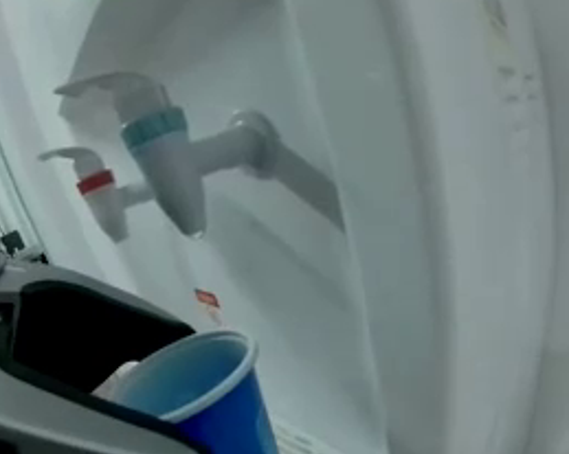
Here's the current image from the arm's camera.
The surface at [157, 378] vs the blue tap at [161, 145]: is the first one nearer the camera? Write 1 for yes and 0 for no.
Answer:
0
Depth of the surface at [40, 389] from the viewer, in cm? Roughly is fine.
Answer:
Looking through the camera, the surface at [40, 389] is about 8 centimeters away.
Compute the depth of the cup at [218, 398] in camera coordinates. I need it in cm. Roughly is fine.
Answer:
The range from the camera to the cup at [218, 398] is 10 centimeters.
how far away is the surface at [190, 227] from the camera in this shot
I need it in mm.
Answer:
The camera is separated from the surface at [190, 227] by 130 millimeters.
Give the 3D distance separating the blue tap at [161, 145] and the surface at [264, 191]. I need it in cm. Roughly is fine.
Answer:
The actual distance between the blue tap at [161, 145] and the surface at [264, 191] is close to 6 centimeters.
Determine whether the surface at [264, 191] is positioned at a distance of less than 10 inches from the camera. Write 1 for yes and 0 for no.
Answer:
1
